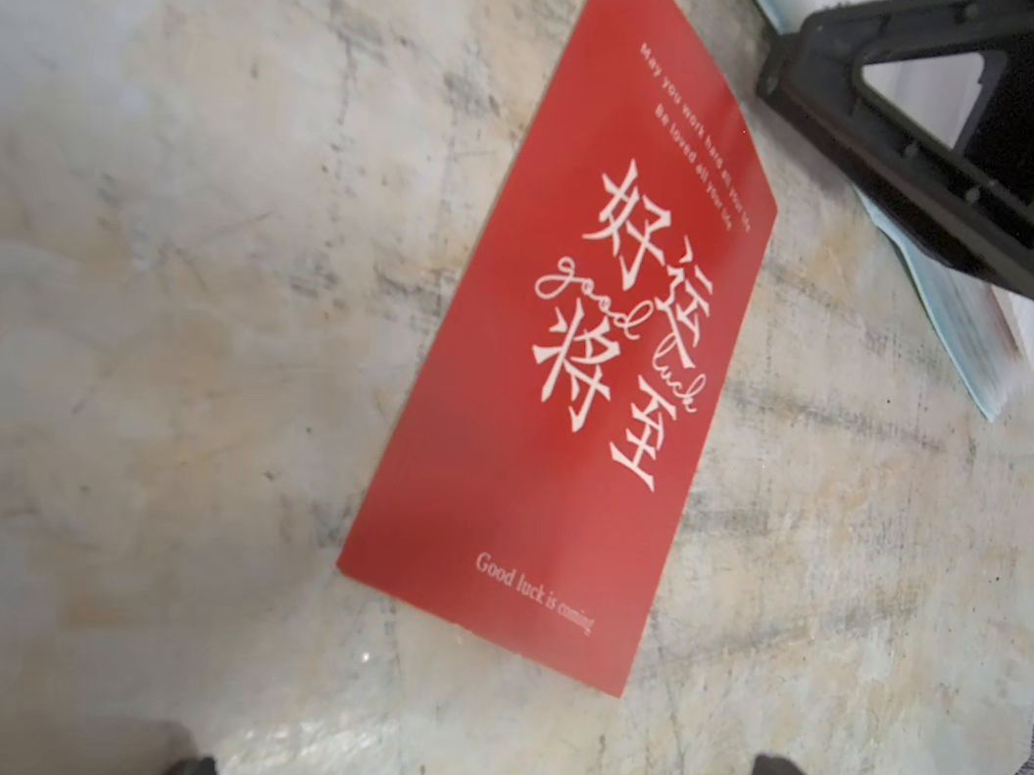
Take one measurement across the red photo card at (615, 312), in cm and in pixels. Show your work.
Real size ≈ 14.5 cm
Edges: (476, 633), (720, 74)
Size in the image = sqrt((720 - 476)^2 + (633 - 74)^2) = 610 px
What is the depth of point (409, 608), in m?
0.120
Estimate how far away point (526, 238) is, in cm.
13.2
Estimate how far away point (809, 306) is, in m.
0.220
